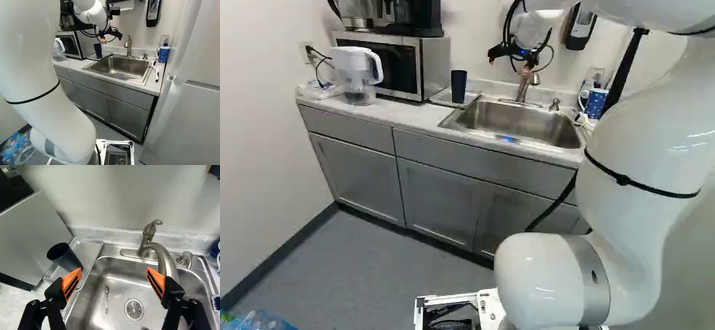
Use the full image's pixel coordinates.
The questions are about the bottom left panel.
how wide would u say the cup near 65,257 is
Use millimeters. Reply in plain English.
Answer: Approximately 81 mm.
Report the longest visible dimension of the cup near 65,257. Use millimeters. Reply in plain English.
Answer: Somewhere around 180 mm.
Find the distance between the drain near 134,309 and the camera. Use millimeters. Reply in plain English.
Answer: The camera is 495 mm from the drain near 134,309.
